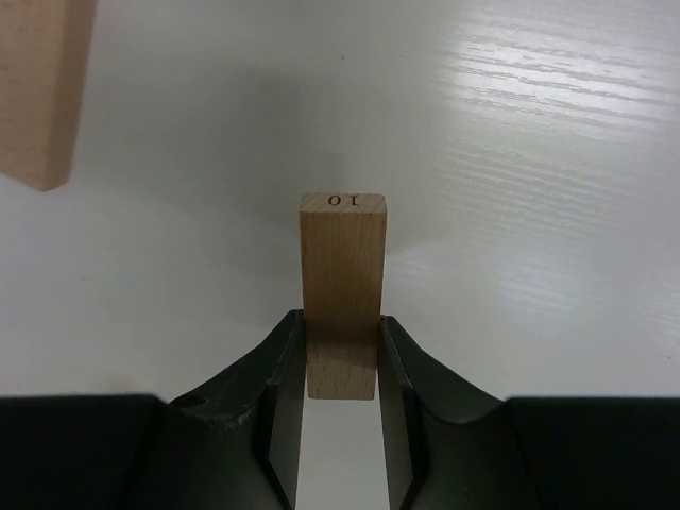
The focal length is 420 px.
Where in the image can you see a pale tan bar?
(341, 278)

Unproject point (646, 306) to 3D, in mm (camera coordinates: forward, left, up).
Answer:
(166, -120, -19)

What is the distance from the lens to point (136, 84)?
0.490 ft

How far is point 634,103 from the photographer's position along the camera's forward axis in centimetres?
13.3

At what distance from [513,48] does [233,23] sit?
0.091 metres

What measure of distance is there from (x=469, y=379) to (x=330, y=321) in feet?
0.318

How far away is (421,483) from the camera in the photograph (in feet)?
0.210

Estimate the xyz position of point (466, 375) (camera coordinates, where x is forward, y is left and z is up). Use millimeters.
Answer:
(195, -56, -54)

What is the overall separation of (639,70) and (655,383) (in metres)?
0.134

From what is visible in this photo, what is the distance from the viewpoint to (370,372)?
0.141 meters

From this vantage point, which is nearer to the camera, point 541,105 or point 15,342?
point 541,105

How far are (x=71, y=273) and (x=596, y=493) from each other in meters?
0.222

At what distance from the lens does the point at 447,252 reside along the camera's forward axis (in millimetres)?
166

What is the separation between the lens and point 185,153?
16.0cm

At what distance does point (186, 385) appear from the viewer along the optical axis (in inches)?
8.71

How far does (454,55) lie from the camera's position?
13.3 cm

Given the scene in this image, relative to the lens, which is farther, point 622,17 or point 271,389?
point 622,17

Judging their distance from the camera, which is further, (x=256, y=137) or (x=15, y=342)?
(x=15, y=342)
